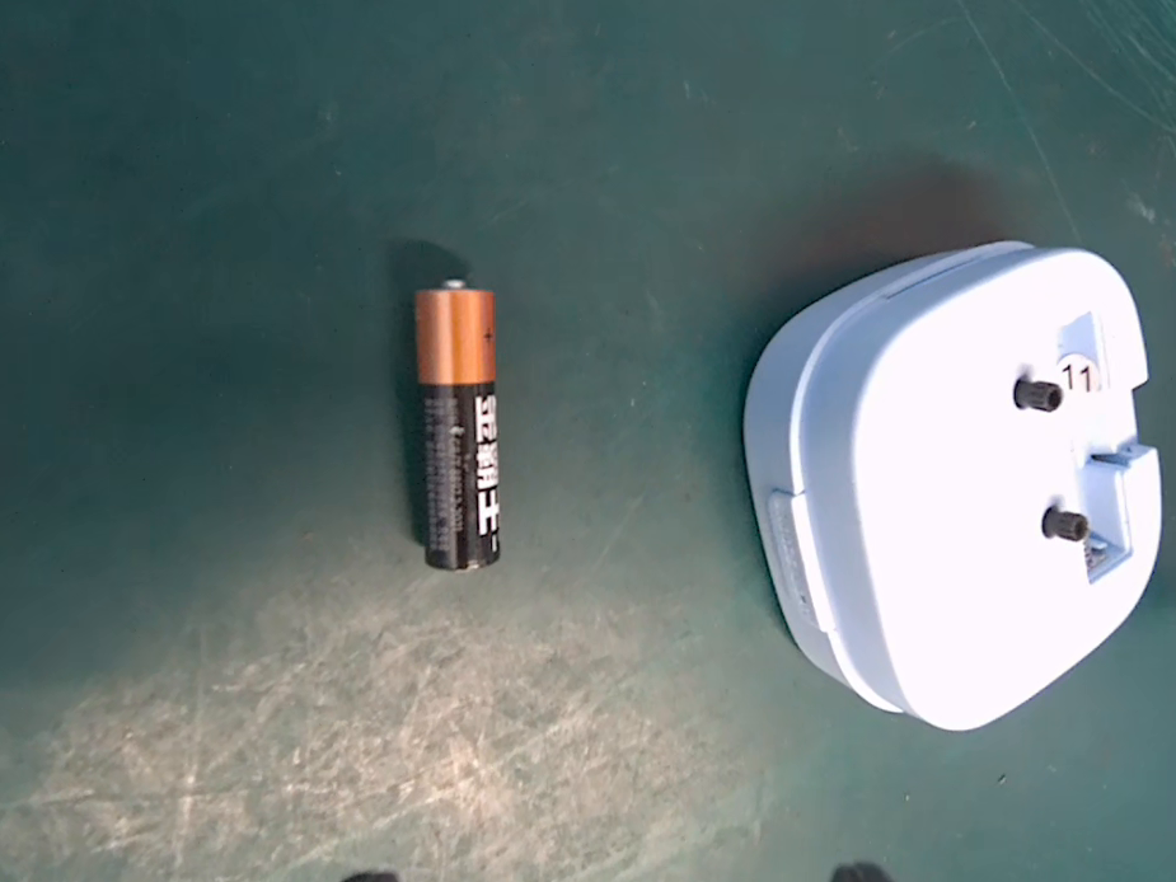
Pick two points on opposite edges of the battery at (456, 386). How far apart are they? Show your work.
Real size ≈ 5.0 cm
Opposite edges: (454, 280), (462, 569)
Apparent size = √((462 − 454)² + (569 − 280)²) = 289 px
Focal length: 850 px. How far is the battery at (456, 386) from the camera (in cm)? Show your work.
Depth = focal length × real size / apparent size = 850 × 5.0 / 289 = 14.7 cm
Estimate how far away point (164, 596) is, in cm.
14.6
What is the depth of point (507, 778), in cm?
17.8
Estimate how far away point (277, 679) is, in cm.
15.6
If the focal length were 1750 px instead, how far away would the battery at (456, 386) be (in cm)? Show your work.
Depth = focal length × real size / apparent size = 1750 × 5.0 / 289 = 30.3 cm
